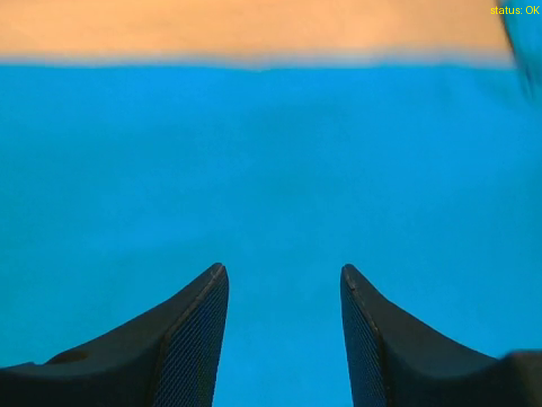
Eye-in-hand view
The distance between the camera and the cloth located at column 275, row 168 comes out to twenty-six centimetres.
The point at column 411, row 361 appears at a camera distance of seven centimetres.
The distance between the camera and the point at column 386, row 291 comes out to twenty-eight centimetres.
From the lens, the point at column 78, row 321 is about twenty-five centimetres away.
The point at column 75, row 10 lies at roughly twenty-three centimetres from the camera.
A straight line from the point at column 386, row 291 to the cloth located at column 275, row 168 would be eleven centimetres long.
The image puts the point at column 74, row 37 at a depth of twenty-three centimetres.
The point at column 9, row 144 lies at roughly twenty-three centimetres from the camera.
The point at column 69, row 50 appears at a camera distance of twenty-three centimetres.
